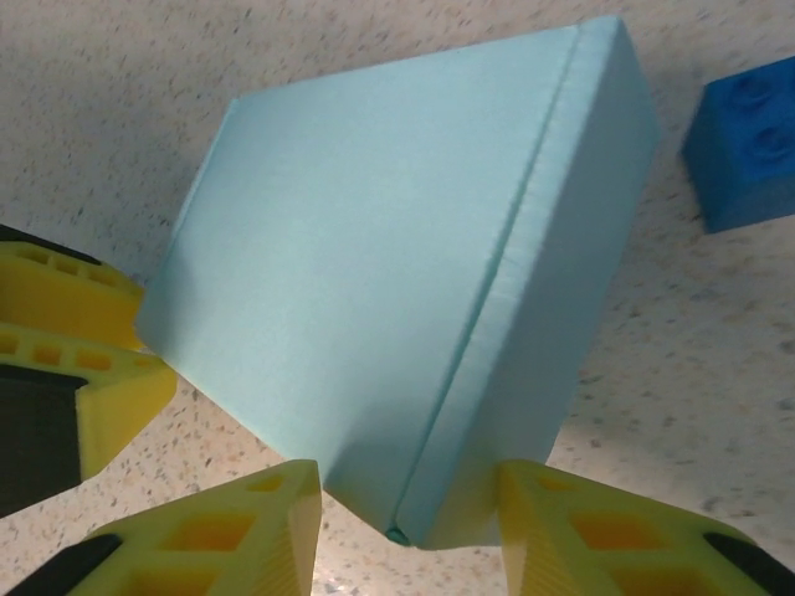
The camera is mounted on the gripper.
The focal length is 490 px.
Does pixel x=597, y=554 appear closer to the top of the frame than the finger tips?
No.
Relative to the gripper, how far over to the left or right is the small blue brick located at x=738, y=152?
Right 8.7 centimetres.
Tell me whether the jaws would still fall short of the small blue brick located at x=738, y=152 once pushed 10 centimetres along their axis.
No.
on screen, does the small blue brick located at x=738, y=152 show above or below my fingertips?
Above.
